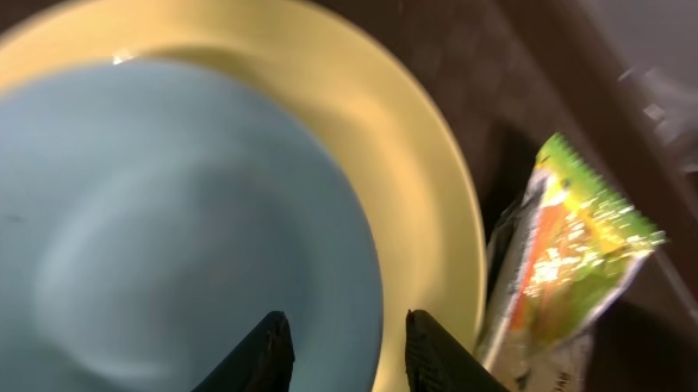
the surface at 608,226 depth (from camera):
5.2in
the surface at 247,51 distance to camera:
5.4in
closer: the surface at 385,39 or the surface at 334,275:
the surface at 334,275
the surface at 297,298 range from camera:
5.3in
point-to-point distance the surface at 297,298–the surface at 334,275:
0.6in
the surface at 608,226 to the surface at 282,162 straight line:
4.5in
